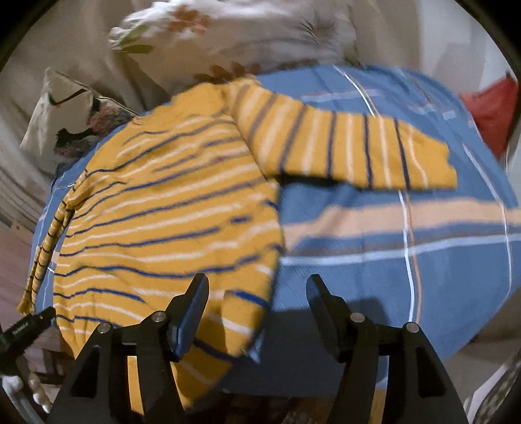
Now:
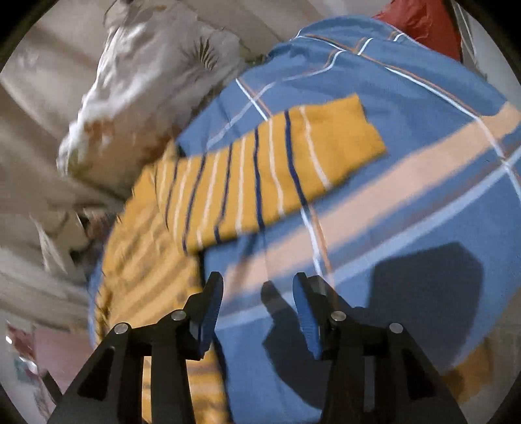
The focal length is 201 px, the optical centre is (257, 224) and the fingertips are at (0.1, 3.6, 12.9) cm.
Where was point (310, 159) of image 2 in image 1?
[413, 162]
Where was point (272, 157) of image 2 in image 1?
[384, 144]
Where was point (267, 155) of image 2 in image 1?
[378, 140]
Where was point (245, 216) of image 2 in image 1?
[356, 172]
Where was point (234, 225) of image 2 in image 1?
[346, 173]
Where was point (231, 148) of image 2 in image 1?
[335, 115]
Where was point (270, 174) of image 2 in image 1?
[381, 154]
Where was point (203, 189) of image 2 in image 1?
[306, 129]
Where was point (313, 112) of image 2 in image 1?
[416, 134]
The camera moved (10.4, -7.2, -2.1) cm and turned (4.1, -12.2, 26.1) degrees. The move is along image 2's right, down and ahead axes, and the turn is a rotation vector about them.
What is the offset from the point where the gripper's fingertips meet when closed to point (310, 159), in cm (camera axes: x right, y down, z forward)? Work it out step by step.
In image 1: (413, 162)
Lens distortion: too large to triangulate
Estimated depth: about 13.8 cm
Right of the camera: about 3.9 cm
Down from the camera: about -4.8 cm
Offset = (right, down, depth) - fingertips = (3.9, -4.8, 13.8) - (0.1, 3.6, 12.9) = (3.8, -8.4, 0.9) cm
If I closed now, would that point be between the fingertips? no
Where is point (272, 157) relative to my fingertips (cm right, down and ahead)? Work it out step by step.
In image 1: (384, 144)
Lens distortion: too large to triangulate
Estimated depth: about 16.8 cm
Right of the camera: about 1.3 cm
Down from the camera: about -5.8 cm
Offset = (right, down, depth) - fingertips = (1.3, -5.8, 16.8) - (0.1, 3.6, 12.9) = (1.2, -9.4, 3.9) cm
If I closed now, would that point be between the fingertips? no
